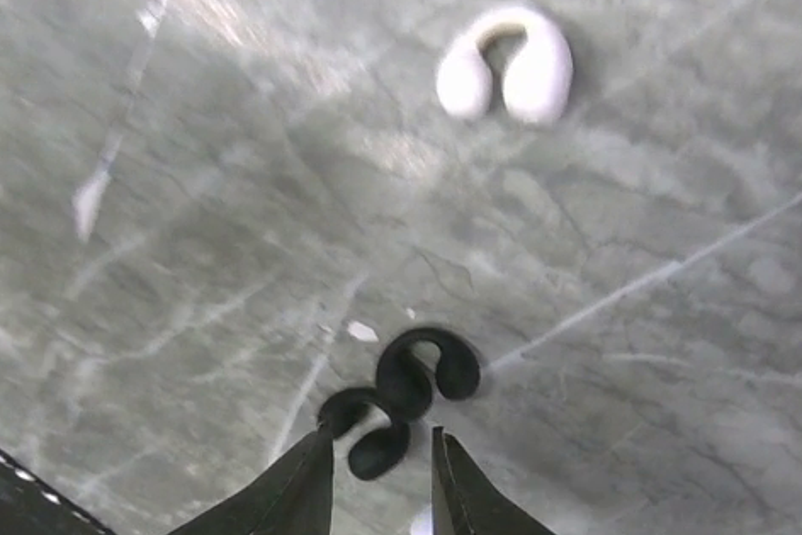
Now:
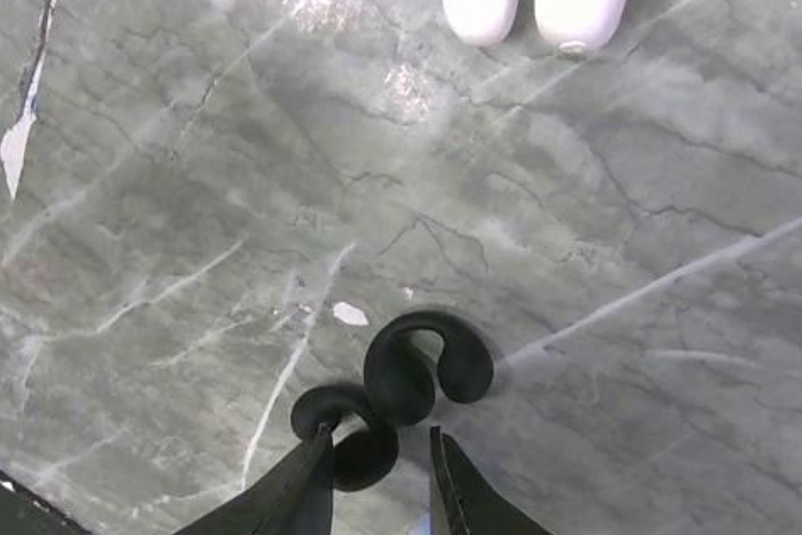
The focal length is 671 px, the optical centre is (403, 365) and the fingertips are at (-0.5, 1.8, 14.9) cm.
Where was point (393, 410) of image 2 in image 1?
[398, 410]
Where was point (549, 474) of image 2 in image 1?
[530, 465]
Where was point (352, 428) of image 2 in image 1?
[365, 430]
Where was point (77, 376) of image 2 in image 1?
[124, 393]
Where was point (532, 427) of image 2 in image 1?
[514, 423]
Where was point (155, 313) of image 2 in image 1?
[198, 336]
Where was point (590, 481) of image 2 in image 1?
[564, 469]
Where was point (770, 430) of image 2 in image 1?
[705, 418]
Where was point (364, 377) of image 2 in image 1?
[376, 384]
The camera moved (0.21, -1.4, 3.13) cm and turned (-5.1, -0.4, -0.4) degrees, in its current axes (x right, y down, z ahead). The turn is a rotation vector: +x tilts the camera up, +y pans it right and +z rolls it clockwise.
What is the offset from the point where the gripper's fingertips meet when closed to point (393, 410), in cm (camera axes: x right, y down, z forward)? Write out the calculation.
In image 1: (398, 410)
Lens distortion: small
Without the rotation = (398, 410) rotated by (5.1, 0.4, 0.4) degrees = (403, 350)
Disparity in y = 350 - 410 = -60 px
Pixels from centre = 350 - 365 = -15 px
Depth = (focal length × move down - pixels from centre × move ahead) / disparity = (671 × (-1.4) - (-15) × 3.13) / (-60) = (-939.4 - (-46.95)) / (-60) = -892.45 / (-60) = 14.9 cm
Right of the camera = (x - centre x) × depth / focal length = (393 - 403) × 14.9 / 671 = -0.2 cm
Down from the camera = (y - centre y) × depth / focal length = (410 - 365) × 14.9 / 671 = 1.0 cm
Offset = (right, down, depth) - fingertips = (-0.2, 1.0, 14.9) - (-0.5, 1.8, 14.9) = (0.3, -0.8, 0.0) cm
Would closing now pinch that exact spot? maybe
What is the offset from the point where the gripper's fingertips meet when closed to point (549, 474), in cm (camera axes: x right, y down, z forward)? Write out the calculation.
In image 1: (530, 465)
Lens distortion: small
Without the rotation = (530, 465) rotated by (5.1, 0.4, 0.4) degrees = (533, 406)
Disparity in y = 406 - 474 = -68 px
Pixels from centre = 406 - 365 = 41 px
Depth = (focal length × move down - pixels from centre × move ahead) / disparity = (671 × (-1.4) - 41 × 3.13) / (-68) = (-939.4 - 128.33) / (-68) = -1067.73 / (-68) = 15.7 cm
Right of the camera = (x - centre x) × depth / focal length = (549 - 403) × 15.7 / 671 = 3.4 cm
Down from the camera = (y - centre y) × depth / focal length = (474 - 365) × 15.7 / 671 = 2.6 cm
Offset = (right, down, depth) - fingertips = (3.4, 2.6, 15.7) - (-0.5, 1.8, 14.9) = (3.9, 0.8, 0.8) cm
Would closing now pinch that exact spot? maybe
